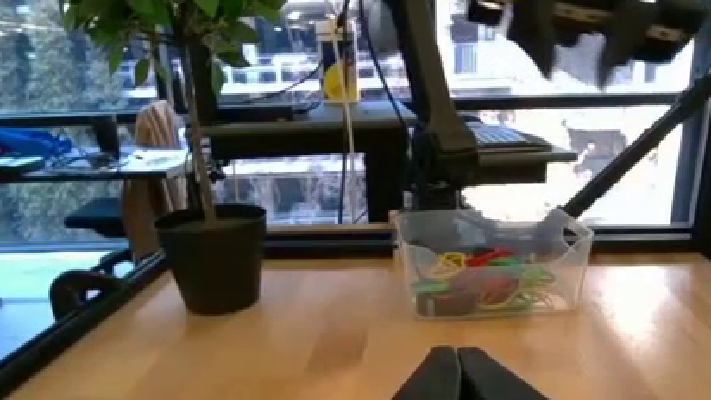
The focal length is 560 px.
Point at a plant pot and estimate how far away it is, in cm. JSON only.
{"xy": [213, 252], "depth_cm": 57.2}
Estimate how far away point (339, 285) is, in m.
0.681
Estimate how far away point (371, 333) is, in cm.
55.5
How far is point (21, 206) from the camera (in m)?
3.495
